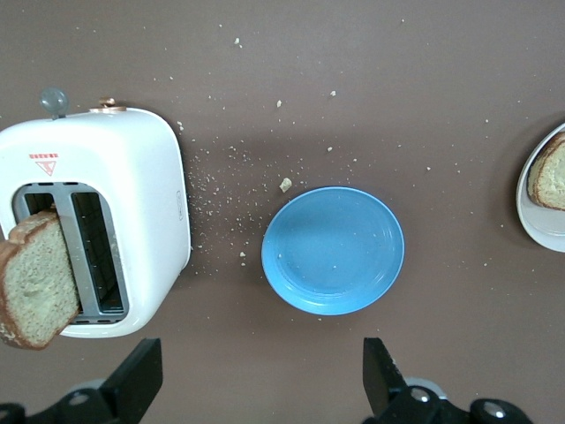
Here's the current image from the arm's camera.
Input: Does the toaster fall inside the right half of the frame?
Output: no
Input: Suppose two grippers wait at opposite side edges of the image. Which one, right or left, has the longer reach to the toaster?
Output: right
